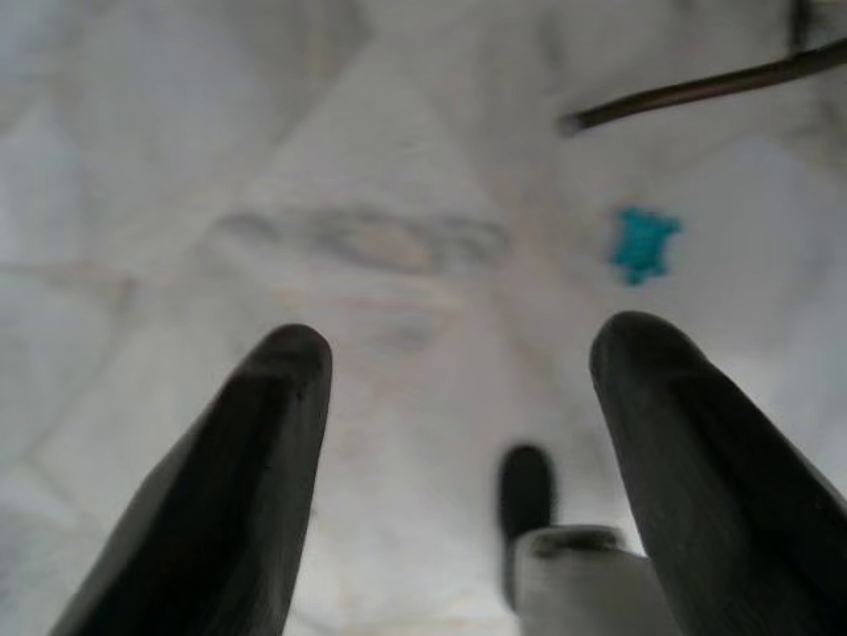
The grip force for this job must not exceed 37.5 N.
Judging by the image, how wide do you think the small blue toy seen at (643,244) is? 63 mm
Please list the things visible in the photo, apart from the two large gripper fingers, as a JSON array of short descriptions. ["small teal turtle-shaped object", "thin brown rod or cable", "dark rounded object at the lower edge", "pale grey object at the lower edge", "pale mottled surface"]
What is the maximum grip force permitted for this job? The maximum permitted grip force is 37.5 N.
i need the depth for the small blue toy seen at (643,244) 648 mm from the camera.
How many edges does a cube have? Twelve edges
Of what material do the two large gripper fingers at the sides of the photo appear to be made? They appear to be made of dark plastic or rubber.
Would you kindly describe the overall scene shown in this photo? The blurry view looks down past two dark gripper fingers at a pale, mottled surface with grey markings. A small teal object shaped like a turtle lies on the right, below a thin brown rod or cable that enters from the upper right. A dark rounded object and a pale grey one appear at the lower edge.
